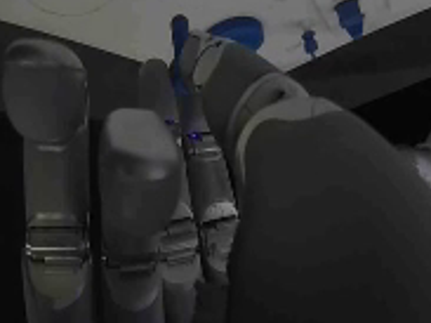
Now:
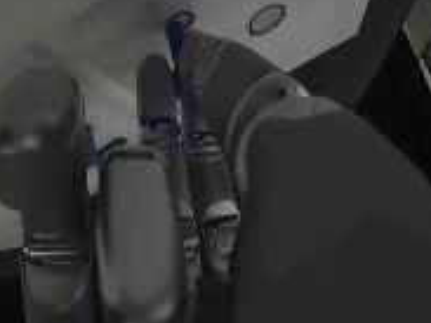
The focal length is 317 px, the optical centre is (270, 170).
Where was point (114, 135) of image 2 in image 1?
[361, 10]
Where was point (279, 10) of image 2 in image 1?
out of view
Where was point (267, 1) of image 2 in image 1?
out of view
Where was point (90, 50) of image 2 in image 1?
out of view
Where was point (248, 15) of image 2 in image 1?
out of view
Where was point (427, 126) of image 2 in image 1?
out of view
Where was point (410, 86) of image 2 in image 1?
out of view
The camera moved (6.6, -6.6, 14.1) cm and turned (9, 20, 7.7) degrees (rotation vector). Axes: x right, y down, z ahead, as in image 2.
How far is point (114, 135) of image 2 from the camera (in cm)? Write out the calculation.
Same point in image 1: (361, 10)
Lens distortion: too large to triangulate
Depth by eye ≈ 18.5 cm
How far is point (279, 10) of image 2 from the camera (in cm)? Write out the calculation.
Same point in image 1: out of view, so can't triangulate
Depth by eye ≈ 16.1 cm
